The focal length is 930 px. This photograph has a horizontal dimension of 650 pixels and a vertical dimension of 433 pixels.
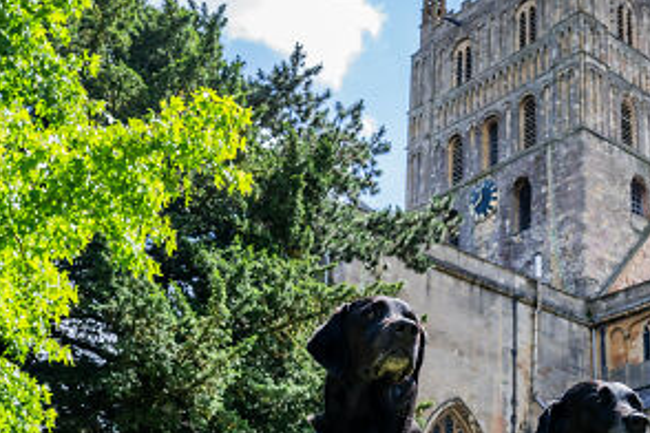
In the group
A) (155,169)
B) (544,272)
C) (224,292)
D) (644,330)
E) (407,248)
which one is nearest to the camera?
(155,169)

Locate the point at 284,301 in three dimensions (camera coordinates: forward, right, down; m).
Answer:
(13.36, -0.55, 1.21)

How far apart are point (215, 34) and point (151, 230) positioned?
1151 cm

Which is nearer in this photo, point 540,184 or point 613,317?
point 613,317

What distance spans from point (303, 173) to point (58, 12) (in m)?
6.91

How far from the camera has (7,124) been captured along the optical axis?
699cm

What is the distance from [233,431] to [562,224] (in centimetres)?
2522

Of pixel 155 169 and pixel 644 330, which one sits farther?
pixel 644 330

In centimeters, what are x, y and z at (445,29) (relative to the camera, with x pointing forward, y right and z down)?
(4682, 602, -909)

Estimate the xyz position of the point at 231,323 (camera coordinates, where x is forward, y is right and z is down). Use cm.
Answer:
(1319, -127, 150)

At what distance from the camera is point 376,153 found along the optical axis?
58.5 ft

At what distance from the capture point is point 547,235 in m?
35.3

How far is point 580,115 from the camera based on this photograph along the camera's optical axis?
37156 millimetres

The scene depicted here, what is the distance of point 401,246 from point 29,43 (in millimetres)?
9573

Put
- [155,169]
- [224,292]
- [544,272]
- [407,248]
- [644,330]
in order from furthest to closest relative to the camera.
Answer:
[544,272]
[644,330]
[407,248]
[224,292]
[155,169]

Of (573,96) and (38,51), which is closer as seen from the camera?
(38,51)

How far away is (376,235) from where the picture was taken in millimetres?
16868

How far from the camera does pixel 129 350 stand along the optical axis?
1208 centimetres

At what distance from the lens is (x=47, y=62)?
848cm

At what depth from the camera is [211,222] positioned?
52.5 ft

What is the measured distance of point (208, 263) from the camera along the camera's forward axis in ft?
45.4

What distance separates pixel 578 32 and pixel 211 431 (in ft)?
103

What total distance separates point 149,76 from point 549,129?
77.0ft
